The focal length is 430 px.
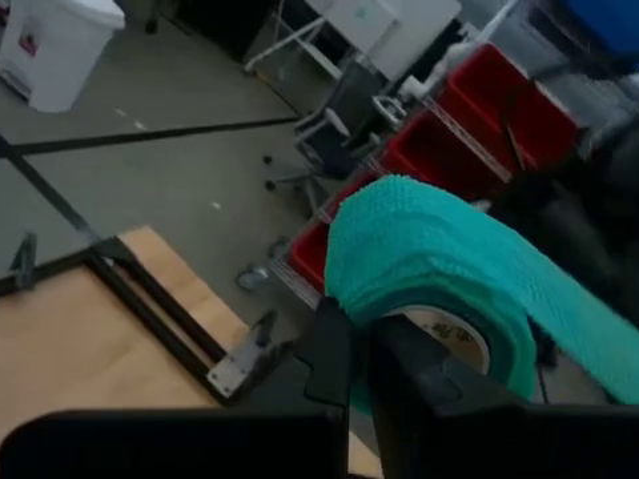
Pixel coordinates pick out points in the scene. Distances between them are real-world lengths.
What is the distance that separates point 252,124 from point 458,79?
7.797ft

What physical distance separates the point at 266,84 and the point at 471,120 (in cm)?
354.7

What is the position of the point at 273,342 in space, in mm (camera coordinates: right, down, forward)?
(-90, 203, 846)

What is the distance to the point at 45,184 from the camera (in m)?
1.83

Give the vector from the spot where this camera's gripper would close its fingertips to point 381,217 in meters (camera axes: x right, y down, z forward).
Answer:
(0.007, -0.026, 0.003)

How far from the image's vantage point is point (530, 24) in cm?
174.3

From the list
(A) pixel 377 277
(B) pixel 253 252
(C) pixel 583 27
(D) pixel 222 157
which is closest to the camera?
(A) pixel 377 277

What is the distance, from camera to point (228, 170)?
2949 millimetres

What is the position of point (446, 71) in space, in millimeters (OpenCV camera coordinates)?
(541, -718, 1838)

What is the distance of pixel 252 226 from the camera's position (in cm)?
265.6

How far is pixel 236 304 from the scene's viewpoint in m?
2.06

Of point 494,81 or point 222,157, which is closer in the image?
point 494,81

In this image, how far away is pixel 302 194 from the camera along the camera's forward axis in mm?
3380

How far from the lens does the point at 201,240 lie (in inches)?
88.81

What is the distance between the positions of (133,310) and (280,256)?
1421 mm

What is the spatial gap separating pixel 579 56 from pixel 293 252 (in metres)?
1.40

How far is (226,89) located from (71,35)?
2.12 m

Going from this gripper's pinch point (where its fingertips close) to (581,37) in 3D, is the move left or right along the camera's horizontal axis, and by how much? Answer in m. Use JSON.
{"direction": "right", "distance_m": 0.879}

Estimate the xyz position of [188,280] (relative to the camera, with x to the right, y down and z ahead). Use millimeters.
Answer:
(-261, 81, 855)

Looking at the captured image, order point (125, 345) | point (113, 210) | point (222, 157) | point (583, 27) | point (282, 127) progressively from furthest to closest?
point (282, 127) > point (222, 157) > point (113, 210) > point (583, 27) > point (125, 345)

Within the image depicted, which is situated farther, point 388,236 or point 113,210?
point 113,210

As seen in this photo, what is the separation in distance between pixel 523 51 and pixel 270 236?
166.5 centimetres

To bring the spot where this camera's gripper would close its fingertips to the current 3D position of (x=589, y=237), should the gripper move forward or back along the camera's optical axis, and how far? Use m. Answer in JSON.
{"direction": "forward", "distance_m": 0.152}

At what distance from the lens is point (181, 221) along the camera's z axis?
225.8 centimetres

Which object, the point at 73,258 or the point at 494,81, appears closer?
the point at 73,258

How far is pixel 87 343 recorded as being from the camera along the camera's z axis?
632 mm

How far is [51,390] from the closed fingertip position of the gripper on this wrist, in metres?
0.60
